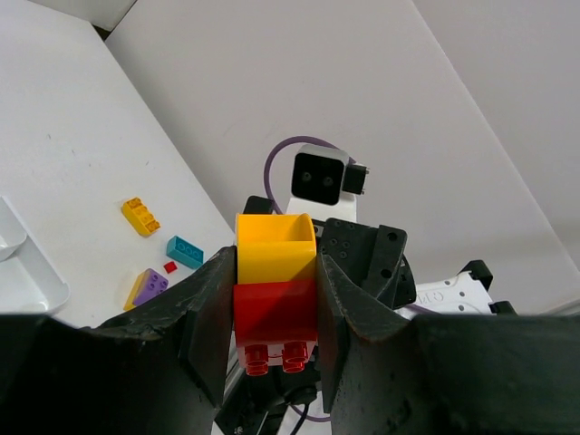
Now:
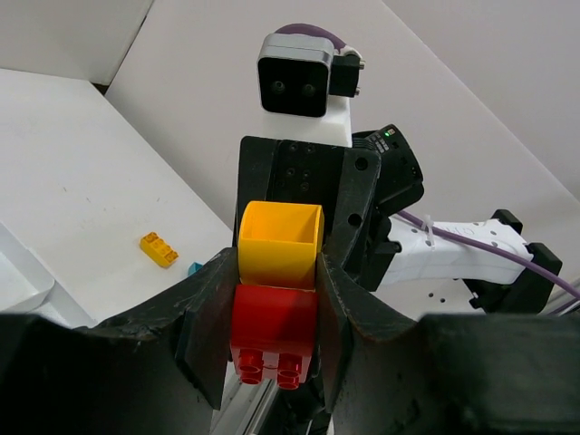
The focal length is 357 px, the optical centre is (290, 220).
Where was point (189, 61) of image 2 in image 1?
[202, 24]
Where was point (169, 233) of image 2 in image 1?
[152, 200]
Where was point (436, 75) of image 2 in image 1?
[450, 91]
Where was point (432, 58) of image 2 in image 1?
[450, 73]
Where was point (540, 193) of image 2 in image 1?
[526, 226]
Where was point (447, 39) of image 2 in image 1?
[468, 56]
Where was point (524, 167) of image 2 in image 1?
[516, 197]
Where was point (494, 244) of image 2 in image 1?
moved
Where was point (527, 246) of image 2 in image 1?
moved
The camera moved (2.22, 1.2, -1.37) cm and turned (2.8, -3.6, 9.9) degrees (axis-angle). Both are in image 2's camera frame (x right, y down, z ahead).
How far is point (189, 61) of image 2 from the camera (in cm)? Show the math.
In image 1: (202, 24)
Lens distortion: small
Corrected for the turn = (202, 24) rotated by (-2.8, 3.6, -9.9) degrees = (198, 64)
Disparity in x = 198 - 189 = 9 px, too small to triangulate
Estimated depth ≈ 80.4 cm
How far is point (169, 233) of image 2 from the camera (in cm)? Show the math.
In image 1: (152, 200)
Lens distortion: small
Corrected for the turn = (152, 200) rotated by (-2.8, 3.6, -9.9) degrees = (177, 239)
Disparity in x = 177 - 169 = 8 px, too small to triangulate
Estimated depth ≈ 66.9 cm
